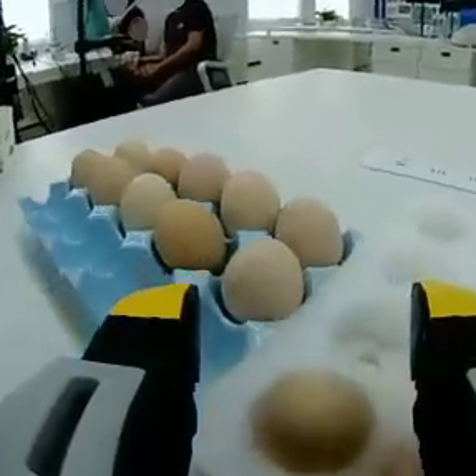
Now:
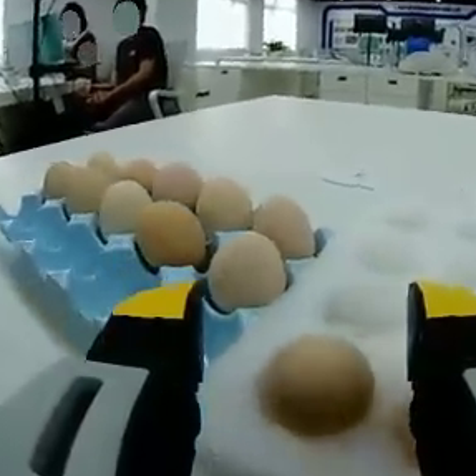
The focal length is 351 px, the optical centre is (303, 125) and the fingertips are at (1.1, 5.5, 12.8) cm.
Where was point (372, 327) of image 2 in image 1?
[387, 345]
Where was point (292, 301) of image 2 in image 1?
[308, 315]
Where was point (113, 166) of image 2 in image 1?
[143, 154]
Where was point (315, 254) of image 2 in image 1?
[341, 261]
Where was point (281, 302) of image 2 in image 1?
[296, 316]
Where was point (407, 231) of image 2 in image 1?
[441, 236]
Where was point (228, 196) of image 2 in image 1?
[253, 193]
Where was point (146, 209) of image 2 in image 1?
[166, 207]
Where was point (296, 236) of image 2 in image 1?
[321, 240]
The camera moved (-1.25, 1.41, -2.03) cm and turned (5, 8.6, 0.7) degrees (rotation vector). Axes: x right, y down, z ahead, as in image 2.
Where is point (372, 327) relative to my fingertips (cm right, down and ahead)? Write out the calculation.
Match in image 1: (387, 345)
Lens distortion: too large to triangulate
Depth by eye ~ 13.5 cm
Right of the camera ~ 3.0 cm
Down from the camera ~ 9.0 cm
Offset = (right, down, depth) - fingertips = (3.0, 9.0, 13.5) - (1.1, 5.5, 12.8) = (1.9, 3.5, 0.7) cm
If I closed now, would that point be between the fingertips? no
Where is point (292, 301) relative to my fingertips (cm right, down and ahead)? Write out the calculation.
Match in image 1: (308, 315)
Lens distortion: too large to triangulate
Depth by eye ~ 15.2 cm
Right of the camera ~ -0.5 cm
Down from the camera ~ 8.4 cm
Offset = (right, down, depth) - fingertips = (-0.5, 8.4, 15.2) - (1.1, 5.5, 12.8) = (-1.6, 2.9, 2.4) cm
If I closed now, would that point be between the fingertips? no
